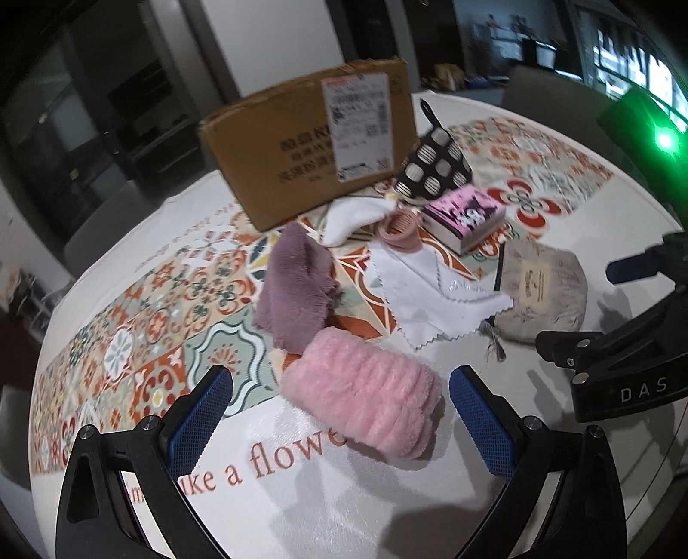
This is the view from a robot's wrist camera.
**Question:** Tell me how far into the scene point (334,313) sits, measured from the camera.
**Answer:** 21.5 centimeters

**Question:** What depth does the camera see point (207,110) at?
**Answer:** 108.7 centimeters

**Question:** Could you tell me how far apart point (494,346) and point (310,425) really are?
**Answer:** 14.0 centimeters

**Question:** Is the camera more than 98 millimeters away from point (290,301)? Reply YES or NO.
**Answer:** YES

